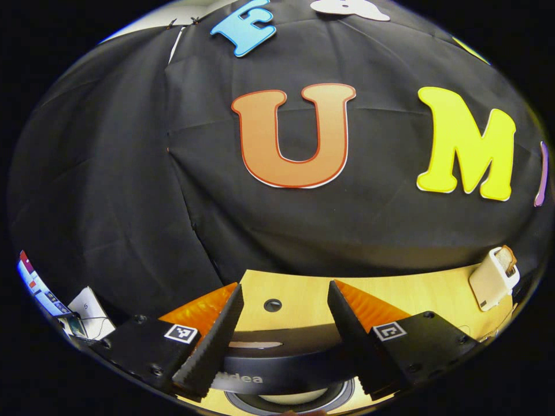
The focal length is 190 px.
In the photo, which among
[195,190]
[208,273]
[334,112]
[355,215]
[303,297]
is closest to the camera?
[334,112]

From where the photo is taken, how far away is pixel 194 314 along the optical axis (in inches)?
3.50

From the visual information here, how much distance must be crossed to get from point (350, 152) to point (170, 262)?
2.313ft

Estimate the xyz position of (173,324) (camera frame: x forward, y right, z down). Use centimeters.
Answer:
(6.7, -5.7, 7.0)

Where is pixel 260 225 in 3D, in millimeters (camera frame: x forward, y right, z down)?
(534, -50, 59)

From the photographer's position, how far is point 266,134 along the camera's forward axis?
0.40 meters

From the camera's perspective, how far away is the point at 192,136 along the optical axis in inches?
18.25

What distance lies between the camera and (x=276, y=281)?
546mm

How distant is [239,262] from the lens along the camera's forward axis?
2.263ft

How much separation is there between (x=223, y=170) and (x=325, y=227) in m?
0.33

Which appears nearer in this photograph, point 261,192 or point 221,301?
point 221,301

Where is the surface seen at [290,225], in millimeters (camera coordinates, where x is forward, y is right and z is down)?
(493, 35, 52)

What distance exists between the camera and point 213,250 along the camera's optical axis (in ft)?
2.21

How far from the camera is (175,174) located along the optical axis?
0.54 metres

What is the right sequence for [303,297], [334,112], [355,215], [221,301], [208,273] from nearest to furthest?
[221,301]
[334,112]
[355,215]
[303,297]
[208,273]

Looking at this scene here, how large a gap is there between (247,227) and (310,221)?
0.678 feet

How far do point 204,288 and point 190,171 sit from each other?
561 millimetres

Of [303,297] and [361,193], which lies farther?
[303,297]

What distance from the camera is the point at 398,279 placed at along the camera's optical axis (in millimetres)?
447

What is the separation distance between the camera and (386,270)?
18.69 inches

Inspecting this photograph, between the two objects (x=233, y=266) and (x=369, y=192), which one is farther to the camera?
(x=233, y=266)

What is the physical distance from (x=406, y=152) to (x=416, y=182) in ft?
0.26

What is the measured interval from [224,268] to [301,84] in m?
0.78
